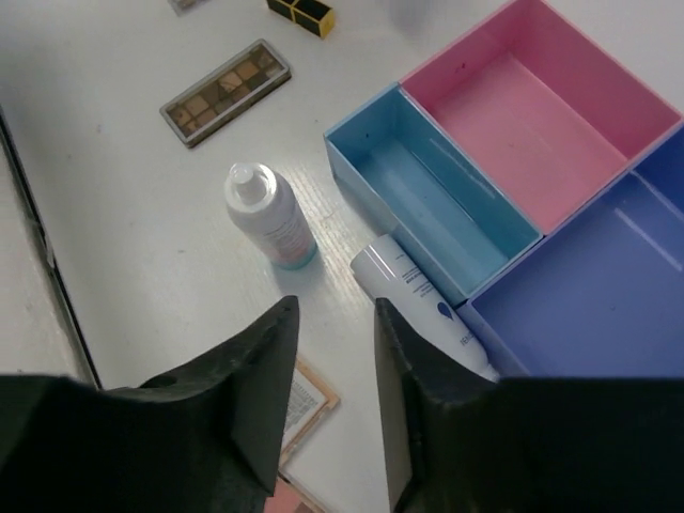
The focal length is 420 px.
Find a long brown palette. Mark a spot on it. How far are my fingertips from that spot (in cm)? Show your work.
Where the fingertips would meet: pixel (334, 307), depth ≈ 14.9 cm
Long brown palette: pixel (258, 70), depth ≈ 42.6 cm
Forward = object depth - fingertip depth = 42.6 - 14.9 = 27.7 cm
Right of the fingertips ≈ -8.9 cm
Down from the fingertips ≈ -20.6 cm
Distance = √(forward² + right² + down²) = √(27.7² + (-8.9)² + (-20.6)²) = 35.6 cm
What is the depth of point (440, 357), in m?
0.092
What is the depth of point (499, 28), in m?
0.365
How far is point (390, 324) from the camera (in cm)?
11.4
